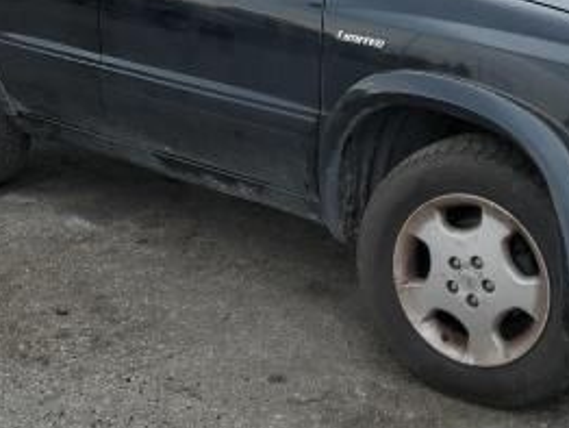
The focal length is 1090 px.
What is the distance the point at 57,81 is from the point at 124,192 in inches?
34.7

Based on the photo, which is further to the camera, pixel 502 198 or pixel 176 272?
pixel 176 272

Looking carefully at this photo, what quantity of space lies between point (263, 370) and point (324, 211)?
0.55 meters

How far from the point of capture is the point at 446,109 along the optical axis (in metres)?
3.13

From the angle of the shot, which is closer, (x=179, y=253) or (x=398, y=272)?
(x=398, y=272)

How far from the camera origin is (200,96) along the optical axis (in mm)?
3911

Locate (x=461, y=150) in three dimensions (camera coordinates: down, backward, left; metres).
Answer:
(-0.18, -3.14, -0.51)

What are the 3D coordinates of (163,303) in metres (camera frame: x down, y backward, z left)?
(0.31, -4.04, 0.42)

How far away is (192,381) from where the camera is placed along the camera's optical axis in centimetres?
347

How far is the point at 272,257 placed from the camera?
446cm

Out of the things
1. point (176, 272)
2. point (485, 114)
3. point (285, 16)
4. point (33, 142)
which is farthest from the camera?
point (33, 142)

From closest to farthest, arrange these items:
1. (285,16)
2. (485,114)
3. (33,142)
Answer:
(485,114)
(285,16)
(33,142)

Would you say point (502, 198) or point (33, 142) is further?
point (33, 142)

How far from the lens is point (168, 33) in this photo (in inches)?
156

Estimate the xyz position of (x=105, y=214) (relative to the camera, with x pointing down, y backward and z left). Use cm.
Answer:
(-1, -498, 78)

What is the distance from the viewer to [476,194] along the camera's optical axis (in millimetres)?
3067

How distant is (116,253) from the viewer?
14.8ft

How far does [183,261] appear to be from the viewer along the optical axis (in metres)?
4.42

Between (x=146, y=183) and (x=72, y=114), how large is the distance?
2.99 feet

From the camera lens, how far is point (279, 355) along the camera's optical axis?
363cm

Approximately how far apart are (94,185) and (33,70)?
0.87 metres

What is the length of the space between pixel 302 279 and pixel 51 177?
71.1 inches

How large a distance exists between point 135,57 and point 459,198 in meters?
1.55
